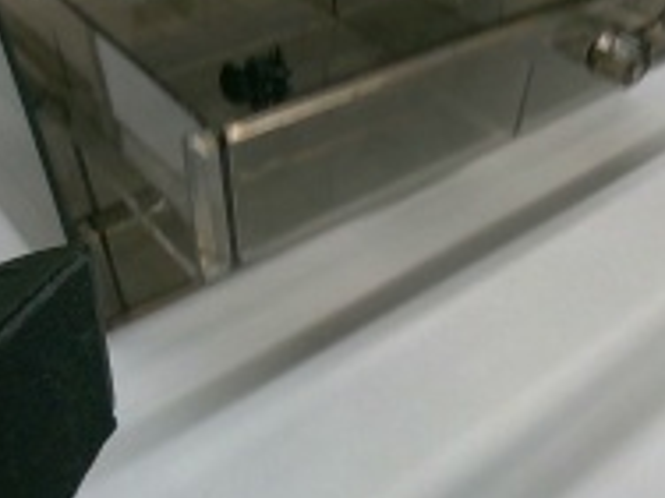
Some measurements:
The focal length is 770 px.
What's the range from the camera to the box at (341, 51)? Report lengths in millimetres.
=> The depth of the box at (341, 51) is 203 millimetres.
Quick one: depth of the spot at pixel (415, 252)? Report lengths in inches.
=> Seen from the camera, the spot at pixel (415, 252) lies at a depth of 9.9 inches.
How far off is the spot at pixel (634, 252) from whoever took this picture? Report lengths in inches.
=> The z-distance from the camera to the spot at pixel (634, 252) is 9.9 inches.
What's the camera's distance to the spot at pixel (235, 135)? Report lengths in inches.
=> Seen from the camera, the spot at pixel (235, 135) lies at a depth of 4.8 inches.
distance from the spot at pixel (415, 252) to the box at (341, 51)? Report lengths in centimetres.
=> The Euclidean distance from the spot at pixel (415, 252) to the box at (341, 51) measures 7.5 centimetres.
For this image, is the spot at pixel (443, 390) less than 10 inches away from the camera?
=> Yes.
